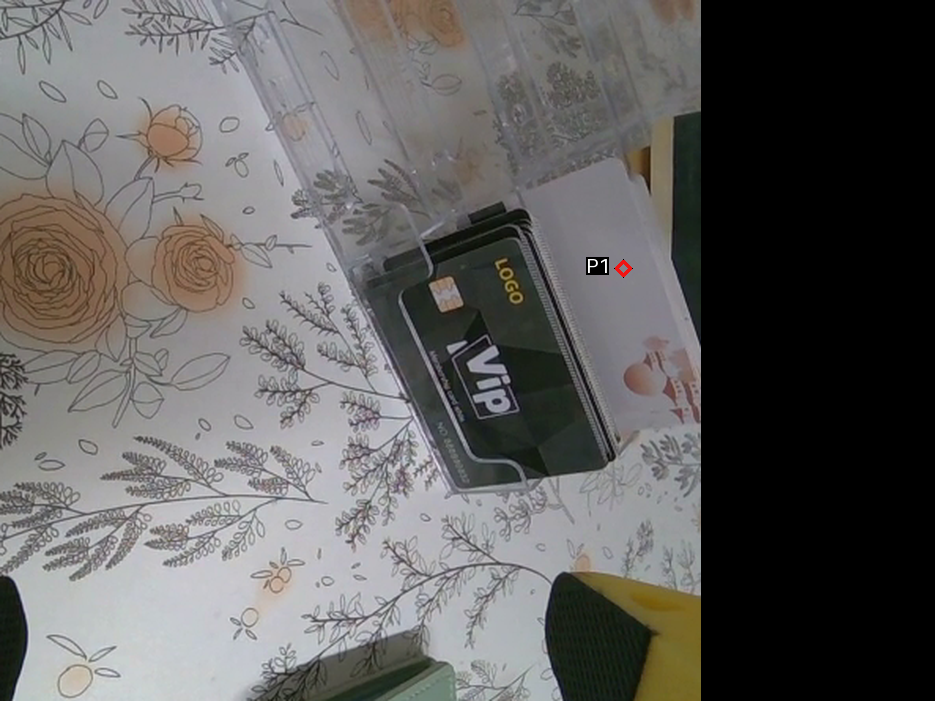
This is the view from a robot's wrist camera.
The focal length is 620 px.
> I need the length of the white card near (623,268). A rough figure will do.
About 9 centimetres.
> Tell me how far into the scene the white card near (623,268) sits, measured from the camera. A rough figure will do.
About 20 centimetres.
